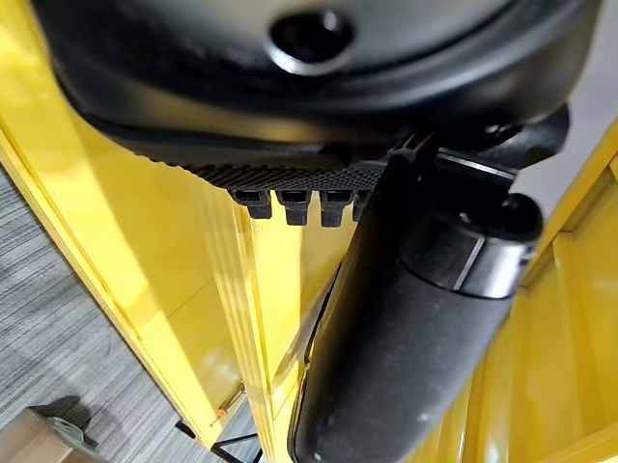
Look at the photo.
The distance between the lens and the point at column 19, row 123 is 15.7 inches.
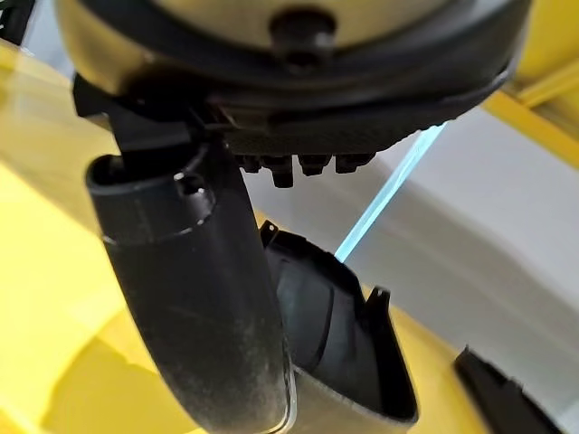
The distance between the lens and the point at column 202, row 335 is 2.5 inches.
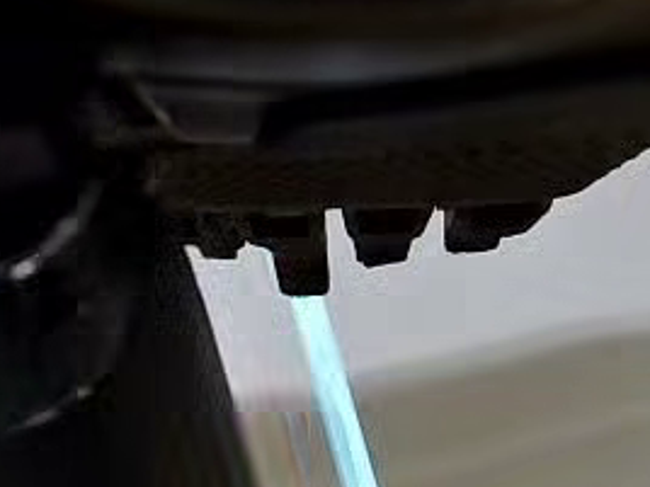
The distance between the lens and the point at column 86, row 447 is 2.0 inches.
